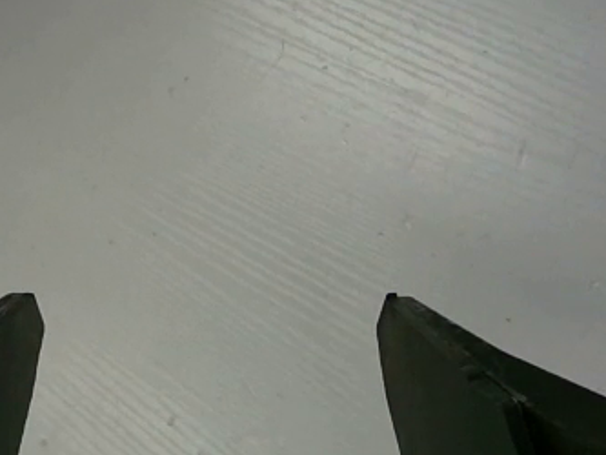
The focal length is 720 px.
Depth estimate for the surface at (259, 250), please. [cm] 27.3 centimetres.
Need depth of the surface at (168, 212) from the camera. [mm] 285 millimetres.
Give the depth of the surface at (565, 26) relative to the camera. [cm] 25.5 centimetres.
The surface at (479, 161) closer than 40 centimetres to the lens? Yes.
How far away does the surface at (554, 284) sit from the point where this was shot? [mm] 245 millimetres.
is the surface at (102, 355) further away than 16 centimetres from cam Yes.
